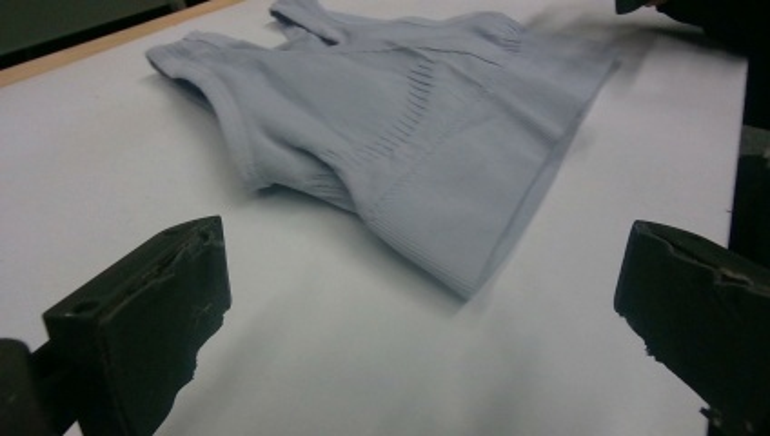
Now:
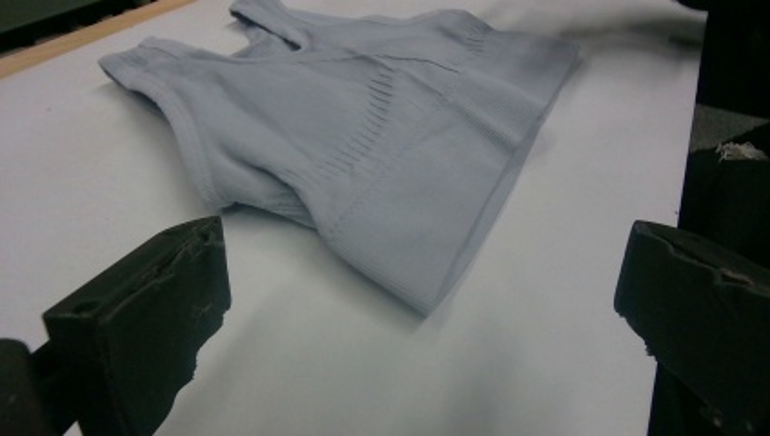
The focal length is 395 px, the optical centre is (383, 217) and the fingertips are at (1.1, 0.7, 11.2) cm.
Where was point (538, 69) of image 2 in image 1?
[576, 69]
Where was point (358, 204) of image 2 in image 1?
[399, 186]
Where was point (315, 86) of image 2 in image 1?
[355, 75]
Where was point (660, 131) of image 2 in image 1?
[706, 132]
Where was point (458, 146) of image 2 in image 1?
[498, 136]
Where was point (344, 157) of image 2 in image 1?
[384, 142]
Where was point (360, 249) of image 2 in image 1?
[400, 230]
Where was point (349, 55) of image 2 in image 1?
[389, 47]
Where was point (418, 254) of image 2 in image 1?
[459, 238]
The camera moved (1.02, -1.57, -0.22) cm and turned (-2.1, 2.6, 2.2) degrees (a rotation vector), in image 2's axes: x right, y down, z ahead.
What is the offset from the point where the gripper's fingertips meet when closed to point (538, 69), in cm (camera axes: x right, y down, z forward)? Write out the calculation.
In image 1: (576, 69)
Lens distortion: small, but the shift is too small to rely on once the turn is undone
Depth by eye ≈ 31.6 cm
Right of the camera = (x - centre x) · depth / focal length = (538 - 383) · 31.6 / 395 = 12.4 cm
Down from the camera = (y - centre y) · depth / focal length = (69 - 217) · 31.6 / 395 = -11.8 cm
Offset = (right, down, depth) - fingertips = (12.4, -11.8, 31.6) - (1.1, 0.7, 11.2) = (11.3, -12.5, 20.4) cm
Between the fingers? no
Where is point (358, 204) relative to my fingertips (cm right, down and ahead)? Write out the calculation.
In image 1: (399, 186)
Lens distortion: small
Without the rotation = (399, 186) rotated by (2.1, -2.6, -2.2) degrees = (380, 171)
Parallax in y = 171 - 204 = -33 px
Pixels from centre = 171 - 217 = -46 px
Depth = (focal length · move down - pixels from centre · move ahead) / parallax = (395 · (-1.57) - (-46) · (-0.22)) / (-33) = (-620.15 - 10.12) / (-33) = -630.27 / (-33) = 19.1 cm
Right of the camera = (x - centre x) · depth / focal length = (358 - 383) · 19.1 / 395 = -1.2 cm
Down from the camera = (y - centre y) · depth / focal length = (204 - 217) · 19.1 / 395 = -0.6 cm
Offset = (right, down, depth) - fingertips = (-1.2, -0.6, 19.1) - (1.1, 0.7, 11.2) = (-2.3, -1.3, 7.9) cm
Between the fingers? no
